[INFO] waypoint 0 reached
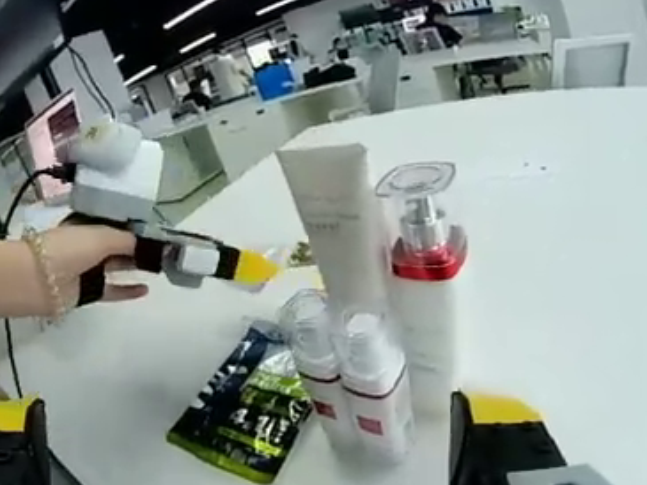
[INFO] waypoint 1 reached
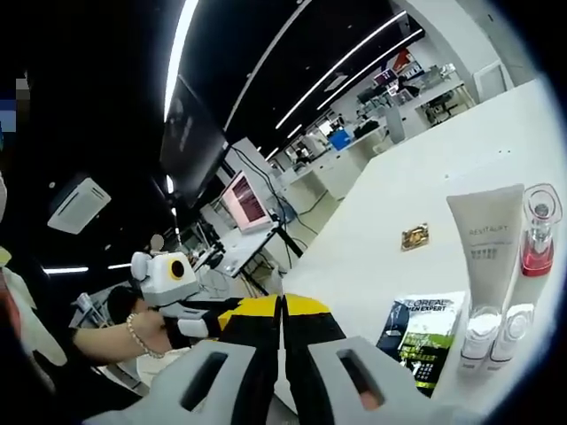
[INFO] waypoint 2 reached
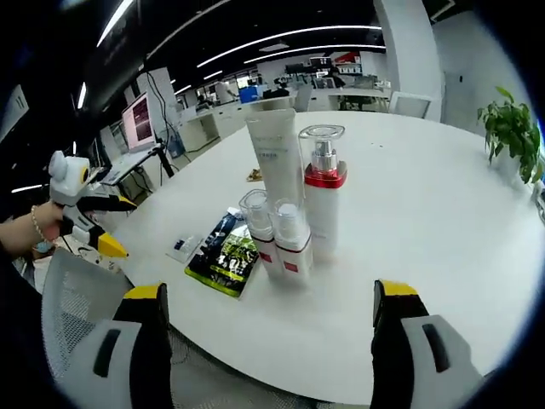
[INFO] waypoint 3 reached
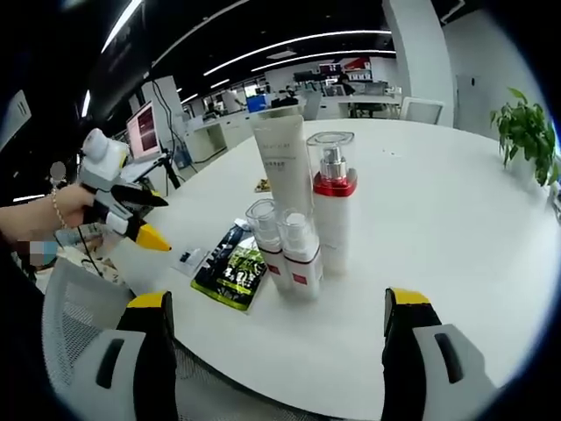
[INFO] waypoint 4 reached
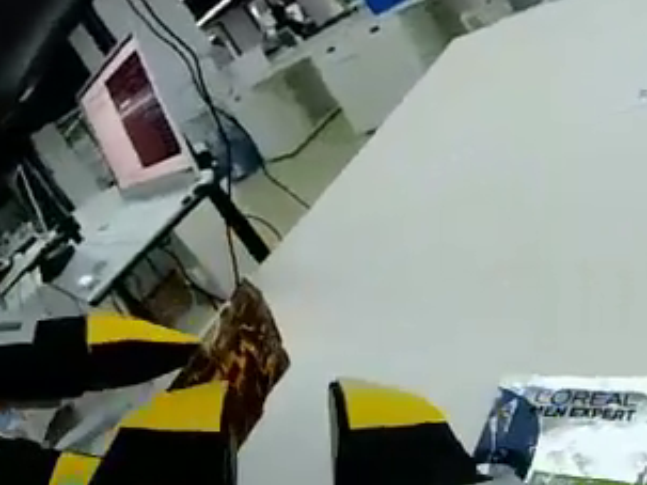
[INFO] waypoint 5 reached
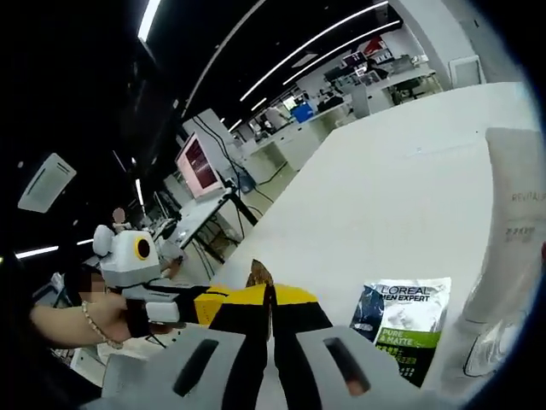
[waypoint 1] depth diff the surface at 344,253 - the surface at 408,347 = 324 mm
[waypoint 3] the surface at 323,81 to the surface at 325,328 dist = 5638 mm
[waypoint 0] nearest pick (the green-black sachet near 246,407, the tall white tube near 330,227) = the tall white tube
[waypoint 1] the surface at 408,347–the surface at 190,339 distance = 293 mm
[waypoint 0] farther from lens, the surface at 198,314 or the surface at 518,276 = the surface at 198,314
